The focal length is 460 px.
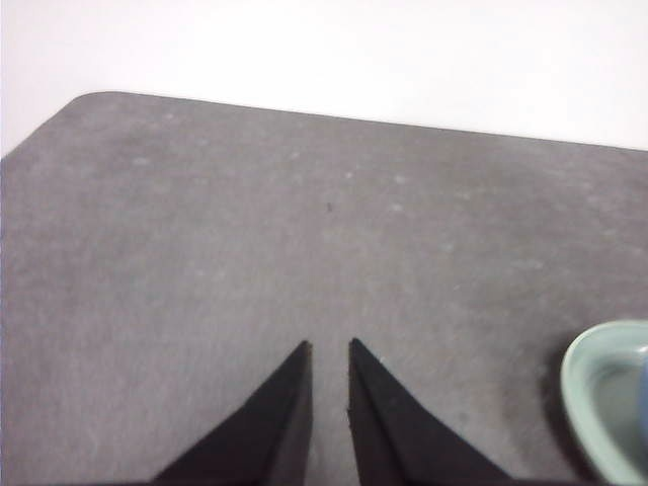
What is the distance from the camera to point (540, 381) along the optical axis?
1.086ft

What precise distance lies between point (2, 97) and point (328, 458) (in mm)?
705

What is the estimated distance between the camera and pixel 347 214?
487mm

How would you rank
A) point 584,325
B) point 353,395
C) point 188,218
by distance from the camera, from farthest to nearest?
point 188,218, point 584,325, point 353,395

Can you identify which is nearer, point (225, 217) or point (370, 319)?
point (370, 319)

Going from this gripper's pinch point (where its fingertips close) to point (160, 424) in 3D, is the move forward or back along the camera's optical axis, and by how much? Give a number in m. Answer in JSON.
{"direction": "forward", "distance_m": 0.141}

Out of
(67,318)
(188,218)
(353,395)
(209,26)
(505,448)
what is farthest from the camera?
(209,26)

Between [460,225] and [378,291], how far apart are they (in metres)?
0.161

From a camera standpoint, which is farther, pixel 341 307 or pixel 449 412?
pixel 341 307

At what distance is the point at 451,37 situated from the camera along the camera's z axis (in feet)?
2.202

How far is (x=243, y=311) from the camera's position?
1.142ft

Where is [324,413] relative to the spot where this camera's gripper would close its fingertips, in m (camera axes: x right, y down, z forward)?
(-0.005, 0.075, 0.160)

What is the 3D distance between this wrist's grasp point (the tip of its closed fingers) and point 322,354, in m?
0.206

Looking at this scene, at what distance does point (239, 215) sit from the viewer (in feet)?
1.499

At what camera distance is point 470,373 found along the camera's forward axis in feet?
1.078

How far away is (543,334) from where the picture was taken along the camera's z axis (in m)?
0.374

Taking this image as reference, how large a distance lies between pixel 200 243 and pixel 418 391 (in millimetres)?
225

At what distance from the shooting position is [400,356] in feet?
1.087

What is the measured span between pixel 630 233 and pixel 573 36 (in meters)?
0.329

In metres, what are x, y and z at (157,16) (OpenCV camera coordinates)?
(-0.235, -0.307, 0.625)

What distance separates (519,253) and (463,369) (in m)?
0.187

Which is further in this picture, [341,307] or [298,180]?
[298,180]

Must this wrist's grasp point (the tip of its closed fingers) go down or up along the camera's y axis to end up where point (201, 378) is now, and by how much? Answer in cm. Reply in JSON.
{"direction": "down", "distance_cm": 5.6}

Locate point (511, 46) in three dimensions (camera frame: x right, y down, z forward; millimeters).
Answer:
(267, -293, 685)

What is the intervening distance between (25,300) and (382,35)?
55.6 cm

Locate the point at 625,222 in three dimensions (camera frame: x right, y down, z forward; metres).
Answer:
(0.356, -0.026, 0.561)

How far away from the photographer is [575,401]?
0.294m
